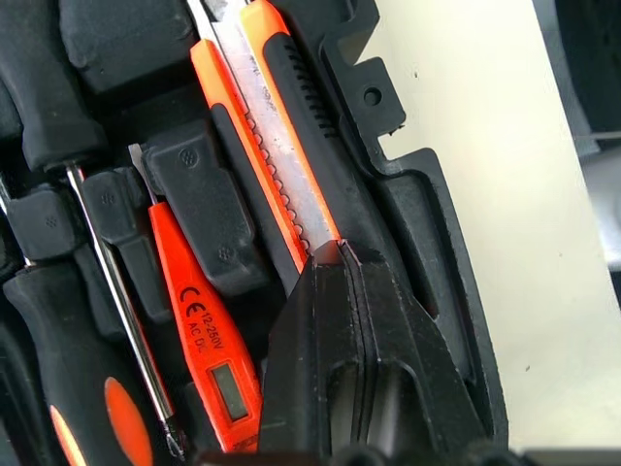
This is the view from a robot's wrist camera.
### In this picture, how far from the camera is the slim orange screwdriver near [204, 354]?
about 104 millimetres

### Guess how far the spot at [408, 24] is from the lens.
about 108 millimetres

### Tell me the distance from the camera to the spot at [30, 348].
about 109 millimetres

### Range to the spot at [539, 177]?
about 111 millimetres

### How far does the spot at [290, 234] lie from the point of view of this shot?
about 105 millimetres

